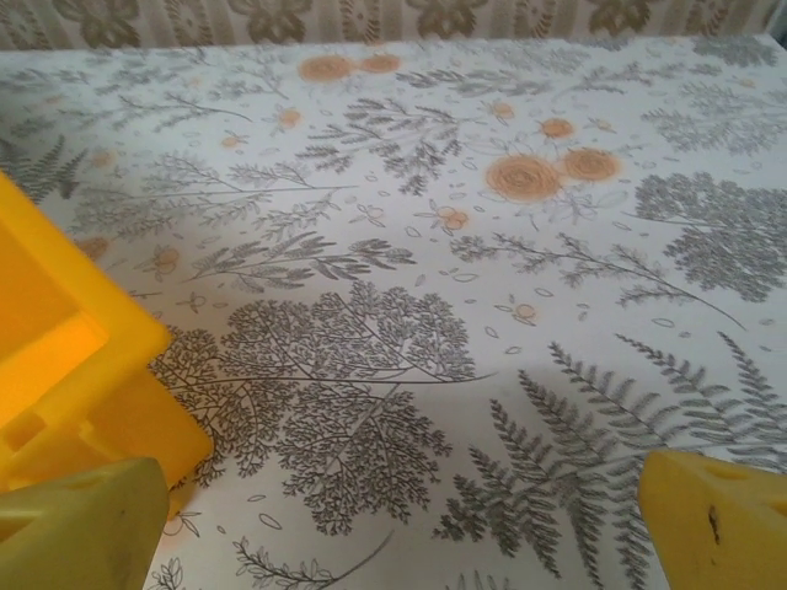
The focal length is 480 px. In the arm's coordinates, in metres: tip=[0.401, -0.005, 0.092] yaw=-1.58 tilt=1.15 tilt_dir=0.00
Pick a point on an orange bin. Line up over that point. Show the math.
Orange bin: at (83, 406)
Spot straight below the gripper: (410, 564)
Gap right in the picture ~ -0.073 m
Gap up in the picture ~ 0.019 m
Picture right, in the arm's axes = (cos(yaw), sin(yaw)) = (cos(-1.58), sin(-1.58)) = (-0.009, -1.000)
Picture up, in the arm's axes = (-sin(yaw), cos(yaw)) = (1.000, -0.009)
Move = gap right * picture right + gap up * picture up = -0.073 * (-0.009, -1.000) + 0.019 * (1.000, -0.009) = (0.020, 0.073) m
New position = tip + move = (0.401, -0.005) + (0.020, 0.073) = (0.421, 0.068) m
Length of the move = sqrt(0.020**2 + 0.073**2) = 0.076 m
Lined up before moving (within 0.02 m)? 0.076 >= 0.02, so no
